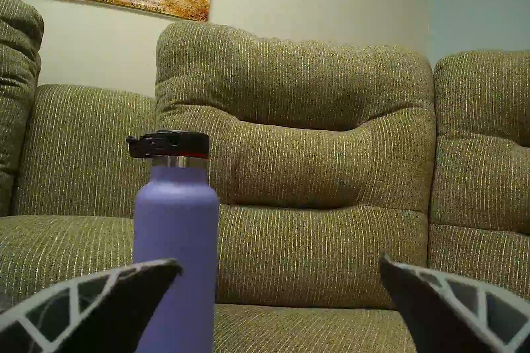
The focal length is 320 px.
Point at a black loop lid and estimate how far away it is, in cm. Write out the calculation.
Location: (161, 143)
Edges: (127, 143), (209, 144)
Span in pixels = √((209 - 127)² + (144 - 143)²) = 82 px
Physical span ≈ 7.1 cm
Distance from the camera = focal length × physical span / span in pixels = 320 × 7.1 / 82 = 27.7 cm
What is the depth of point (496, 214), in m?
0.63
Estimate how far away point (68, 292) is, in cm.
7.2
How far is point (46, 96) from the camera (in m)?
0.72
